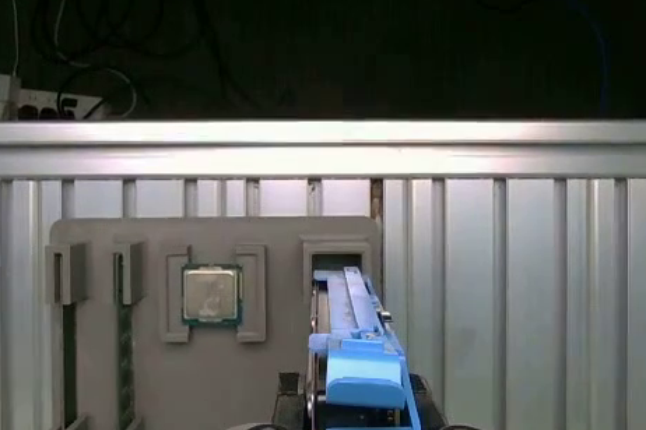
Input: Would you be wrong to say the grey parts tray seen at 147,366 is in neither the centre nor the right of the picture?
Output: no
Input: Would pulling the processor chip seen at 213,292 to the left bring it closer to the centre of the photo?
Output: no
